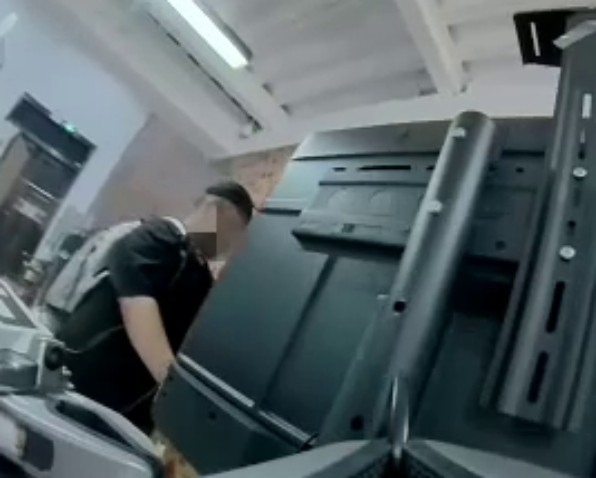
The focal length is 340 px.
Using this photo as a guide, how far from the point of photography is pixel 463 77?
1.63 metres

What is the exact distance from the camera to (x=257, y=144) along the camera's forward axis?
8.927 feet

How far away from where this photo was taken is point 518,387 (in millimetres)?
185

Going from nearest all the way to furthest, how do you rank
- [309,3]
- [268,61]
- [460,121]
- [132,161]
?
[460,121] → [309,3] → [268,61] → [132,161]

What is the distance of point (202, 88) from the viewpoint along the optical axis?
9.064ft

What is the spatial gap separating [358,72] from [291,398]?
6.774 feet

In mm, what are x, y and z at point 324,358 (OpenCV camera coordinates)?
(29, 150, 411)

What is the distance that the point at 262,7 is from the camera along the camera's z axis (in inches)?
76.20

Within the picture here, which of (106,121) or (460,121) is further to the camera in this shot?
(106,121)

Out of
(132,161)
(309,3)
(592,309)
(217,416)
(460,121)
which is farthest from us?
(132,161)

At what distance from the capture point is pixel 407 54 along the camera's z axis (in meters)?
1.70

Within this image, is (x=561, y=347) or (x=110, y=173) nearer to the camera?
(x=561, y=347)

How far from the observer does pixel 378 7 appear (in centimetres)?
155.3

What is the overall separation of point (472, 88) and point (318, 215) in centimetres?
166.2

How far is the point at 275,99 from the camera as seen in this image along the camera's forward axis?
2695mm

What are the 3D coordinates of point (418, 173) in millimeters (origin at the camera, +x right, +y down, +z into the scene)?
(134, -78, 367)

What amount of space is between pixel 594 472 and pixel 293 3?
2.26 metres

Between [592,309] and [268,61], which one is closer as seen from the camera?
[592,309]

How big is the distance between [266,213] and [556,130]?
0.53 meters

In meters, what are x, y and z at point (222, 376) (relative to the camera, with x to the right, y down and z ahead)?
(-0.124, 0.207, 0.510)

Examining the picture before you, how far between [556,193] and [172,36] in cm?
295.6

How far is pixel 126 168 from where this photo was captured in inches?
155.96

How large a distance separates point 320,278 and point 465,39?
1664 millimetres
